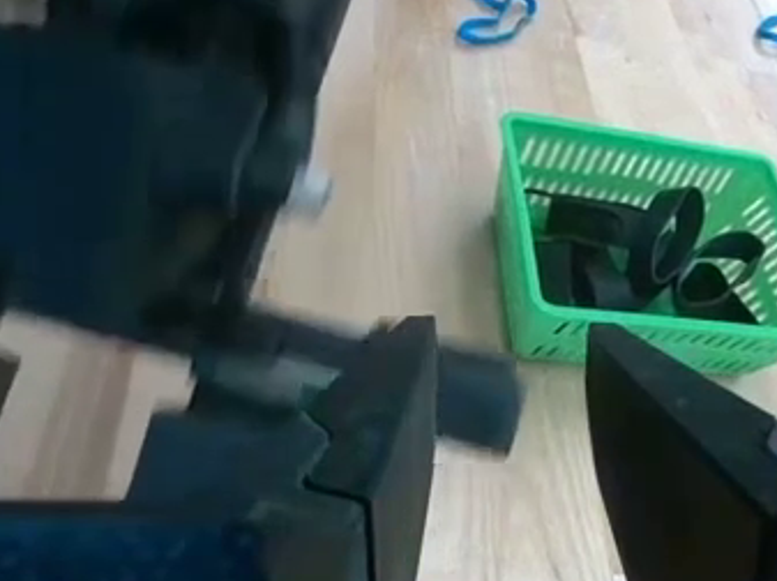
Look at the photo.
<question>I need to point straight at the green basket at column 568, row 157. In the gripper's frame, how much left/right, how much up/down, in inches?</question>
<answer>1.9 inches to the right / 1.8 inches down</answer>
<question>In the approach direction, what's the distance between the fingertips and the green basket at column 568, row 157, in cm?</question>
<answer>26.4 centimeters</answer>
